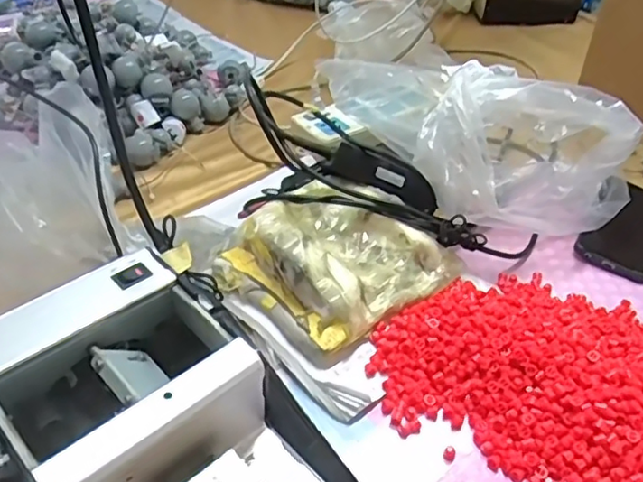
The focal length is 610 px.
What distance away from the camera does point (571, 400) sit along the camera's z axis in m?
0.478

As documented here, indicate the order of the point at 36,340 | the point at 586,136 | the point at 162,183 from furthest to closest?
the point at 586,136
the point at 162,183
the point at 36,340

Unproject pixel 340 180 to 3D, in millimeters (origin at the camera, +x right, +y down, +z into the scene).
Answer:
(21, -65, 650)

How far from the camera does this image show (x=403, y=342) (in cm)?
52.8

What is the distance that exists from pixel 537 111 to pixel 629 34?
60.1 cm

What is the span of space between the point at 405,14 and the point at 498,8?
474mm

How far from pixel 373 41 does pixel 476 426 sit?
27.78 inches

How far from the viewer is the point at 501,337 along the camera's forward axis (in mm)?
523

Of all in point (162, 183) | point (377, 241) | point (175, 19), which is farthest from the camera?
point (175, 19)

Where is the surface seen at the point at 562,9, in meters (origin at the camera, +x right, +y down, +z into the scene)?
(0.525, -0.505, 1.323)

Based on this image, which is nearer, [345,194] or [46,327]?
[46,327]

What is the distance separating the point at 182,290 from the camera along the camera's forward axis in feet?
1.270

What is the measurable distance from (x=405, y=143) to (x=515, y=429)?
0.337m

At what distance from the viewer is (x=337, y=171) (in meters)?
0.657

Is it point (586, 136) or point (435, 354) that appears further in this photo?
point (586, 136)

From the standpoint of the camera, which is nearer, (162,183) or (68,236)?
(68,236)

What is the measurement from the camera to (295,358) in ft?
1.690

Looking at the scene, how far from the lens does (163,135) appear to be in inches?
30.61

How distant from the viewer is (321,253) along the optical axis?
21.56 inches

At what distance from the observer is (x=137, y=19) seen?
0.887m

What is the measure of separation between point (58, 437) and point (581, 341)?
42.0 centimetres

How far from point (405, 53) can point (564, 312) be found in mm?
573

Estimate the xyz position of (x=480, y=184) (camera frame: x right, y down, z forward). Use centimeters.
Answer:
(15.4, -5.4, 58.8)
